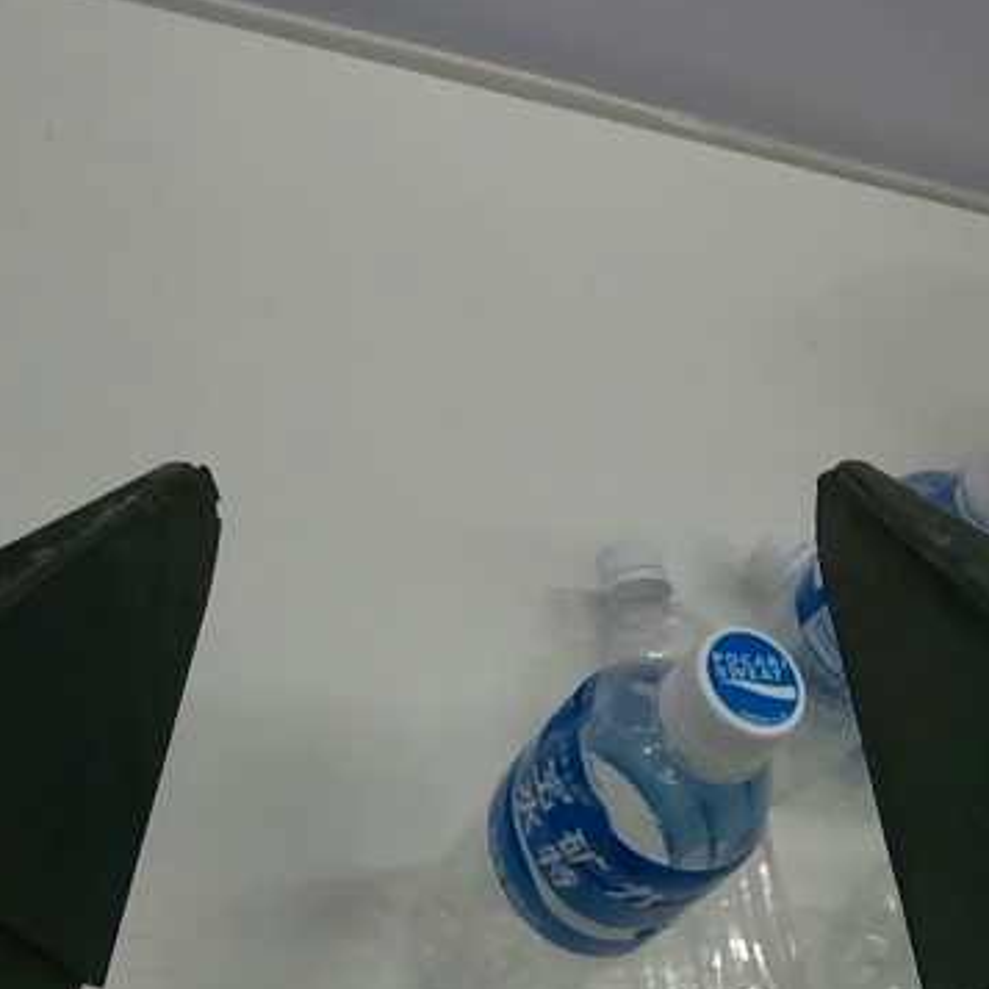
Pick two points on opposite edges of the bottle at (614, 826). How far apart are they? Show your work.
True span: about 5.8 cm
Edge pixels: (530, 742), (691, 903)
Span in the image = sqrt((691 - 530)^2 + (903 - 742)^2) = 228 px
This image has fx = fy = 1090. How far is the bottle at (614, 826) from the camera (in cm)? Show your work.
Distance = focal length * true span / span in the image = 1090 * 5.8 / 228 = 27.7 cm
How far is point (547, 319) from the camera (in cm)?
61.8
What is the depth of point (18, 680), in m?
0.095
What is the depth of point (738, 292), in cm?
70.1
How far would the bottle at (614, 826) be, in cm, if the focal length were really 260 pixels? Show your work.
Distance = focal length * true span / span in the image = 260 * 5.8 / 228 = 6.6 cm
